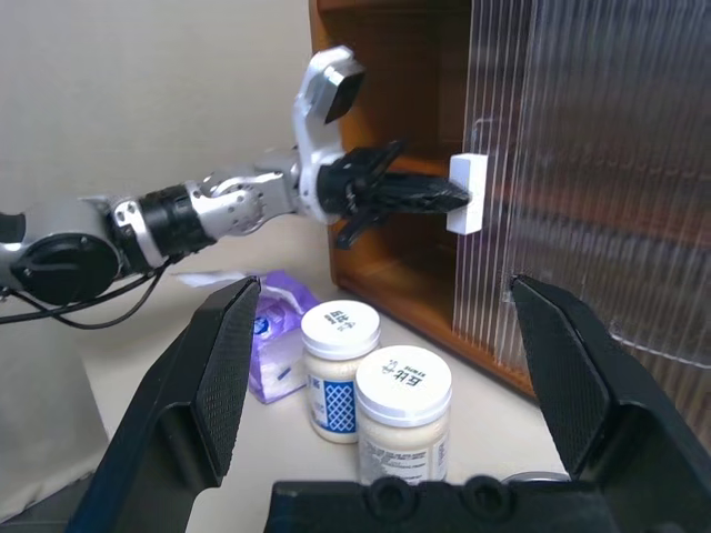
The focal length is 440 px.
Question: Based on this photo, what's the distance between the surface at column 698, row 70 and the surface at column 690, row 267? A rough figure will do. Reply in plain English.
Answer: Going straight from the surface at column 698, row 70 to the surface at column 690, row 267 covers 10 cm.

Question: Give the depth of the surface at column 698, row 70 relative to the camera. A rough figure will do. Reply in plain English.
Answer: The distance from the camera to the surface at column 698, row 70 is 21 cm.

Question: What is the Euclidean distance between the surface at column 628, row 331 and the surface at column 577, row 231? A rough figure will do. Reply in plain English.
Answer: distance from the surface at column 628, row 331 to the surface at column 577, row 231 is roughly 7 cm

